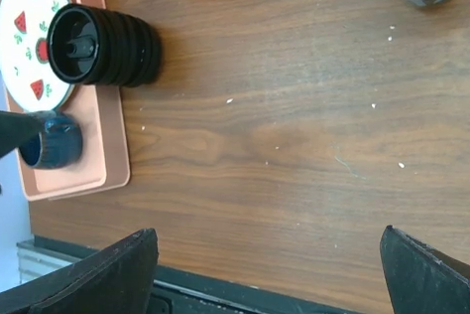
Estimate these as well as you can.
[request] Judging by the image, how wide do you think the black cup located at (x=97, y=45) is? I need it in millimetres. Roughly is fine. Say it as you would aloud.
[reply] eighty-six millimetres
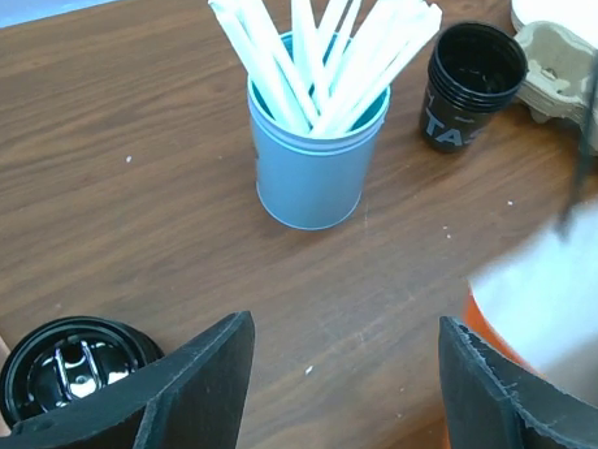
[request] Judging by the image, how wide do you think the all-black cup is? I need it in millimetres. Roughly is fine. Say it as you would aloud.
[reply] seventy-eight millimetres
